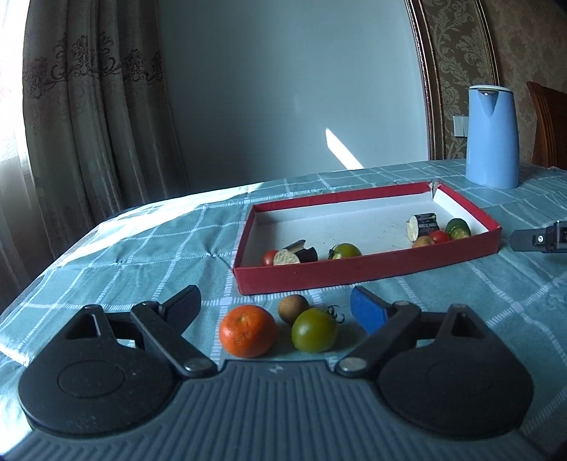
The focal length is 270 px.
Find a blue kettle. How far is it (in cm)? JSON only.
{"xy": [491, 136], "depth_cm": 40.3}
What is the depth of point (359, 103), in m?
1.020
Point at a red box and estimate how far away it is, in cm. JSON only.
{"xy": [369, 270], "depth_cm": 24.3}
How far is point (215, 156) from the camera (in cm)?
127.2
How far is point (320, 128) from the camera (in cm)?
110.9
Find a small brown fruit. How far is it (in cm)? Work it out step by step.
Position in the image: (293, 309)
Opposite edges: (280, 318), (303, 296)
Size in the image = sqrt((303 - 280)^2 + (318 - 296)^2) = 32 px
Real size ≈ 2.6 cm
Distance = focal length * real size / size in the image = 270 * 2.6 / 32 = 21.9 cm
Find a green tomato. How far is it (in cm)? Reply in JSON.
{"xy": [314, 330], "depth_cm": 17.2}
